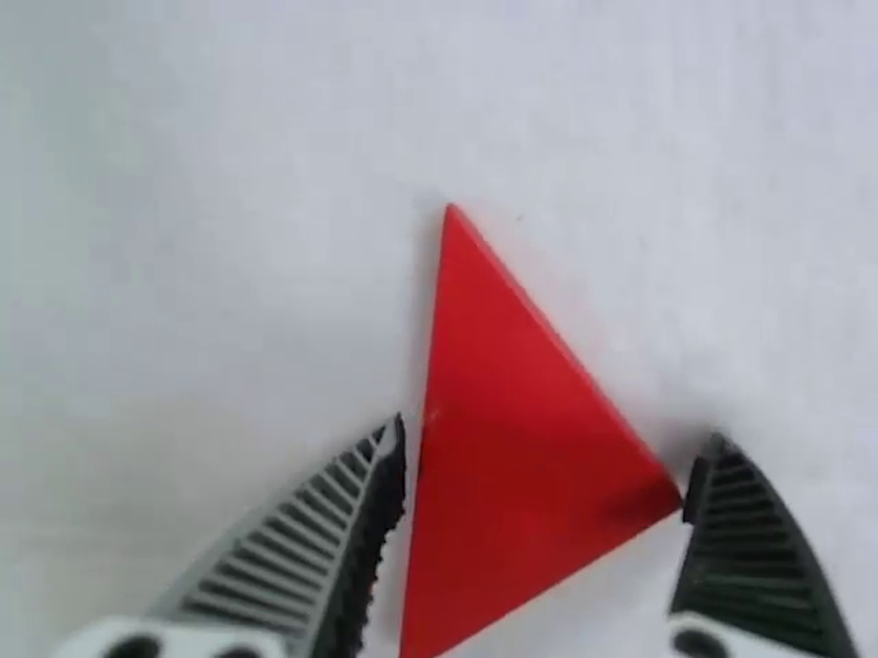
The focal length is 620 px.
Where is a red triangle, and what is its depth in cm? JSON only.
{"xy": [538, 480], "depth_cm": 12.2}
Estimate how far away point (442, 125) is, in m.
0.106
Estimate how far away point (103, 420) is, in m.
0.126
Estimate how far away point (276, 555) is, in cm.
8.9
